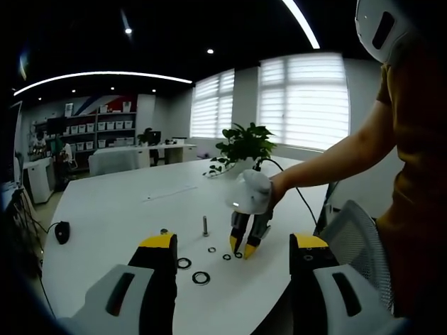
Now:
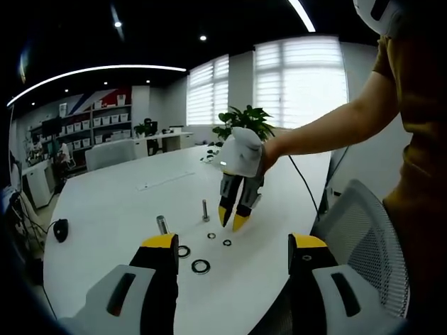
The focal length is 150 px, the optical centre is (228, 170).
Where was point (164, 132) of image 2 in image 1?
[167, 142]
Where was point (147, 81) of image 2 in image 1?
[153, 90]
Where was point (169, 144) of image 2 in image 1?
[171, 155]
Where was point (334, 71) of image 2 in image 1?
[337, 88]
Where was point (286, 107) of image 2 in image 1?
[289, 124]
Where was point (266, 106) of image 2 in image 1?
[269, 122]
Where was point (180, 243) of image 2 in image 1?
[181, 254]
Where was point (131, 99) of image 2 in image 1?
[136, 107]
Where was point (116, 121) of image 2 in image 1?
[120, 128]
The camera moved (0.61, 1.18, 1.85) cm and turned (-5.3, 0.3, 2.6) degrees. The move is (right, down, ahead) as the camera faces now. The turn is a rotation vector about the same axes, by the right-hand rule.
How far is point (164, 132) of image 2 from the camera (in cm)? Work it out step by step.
Match in image 1: (167, 142)
Lens distortion: too large to triangulate
Estimated depth ≈ 341.6 cm
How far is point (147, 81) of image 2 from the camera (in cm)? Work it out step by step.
Match in image 1: (153, 90)
Lens distortion: too large to triangulate
Estimated depth ≈ 413.9 cm
